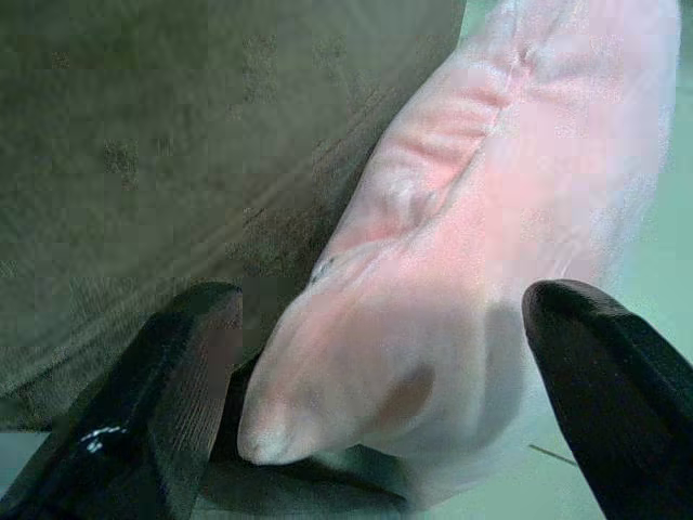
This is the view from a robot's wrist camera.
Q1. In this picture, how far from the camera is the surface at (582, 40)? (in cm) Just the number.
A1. 17.0

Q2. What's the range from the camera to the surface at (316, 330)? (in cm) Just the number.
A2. 12.3

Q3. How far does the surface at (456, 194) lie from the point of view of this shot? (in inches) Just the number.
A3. 5.8

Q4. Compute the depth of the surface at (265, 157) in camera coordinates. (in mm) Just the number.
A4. 163

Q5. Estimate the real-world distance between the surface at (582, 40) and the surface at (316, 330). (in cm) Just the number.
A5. 15.2

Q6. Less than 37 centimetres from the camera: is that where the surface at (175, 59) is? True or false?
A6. True.

